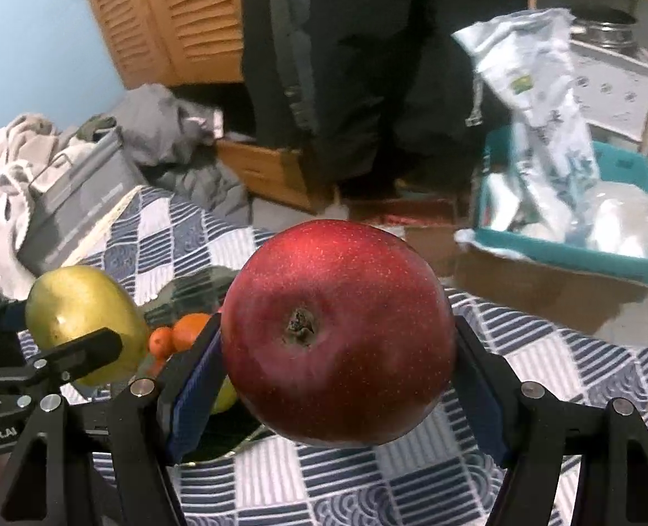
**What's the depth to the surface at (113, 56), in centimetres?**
88.1

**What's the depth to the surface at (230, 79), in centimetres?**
72.6

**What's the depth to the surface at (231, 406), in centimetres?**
32.8

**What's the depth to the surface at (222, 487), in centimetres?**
28.0

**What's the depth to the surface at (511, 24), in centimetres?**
31.9

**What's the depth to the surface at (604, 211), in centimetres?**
38.2

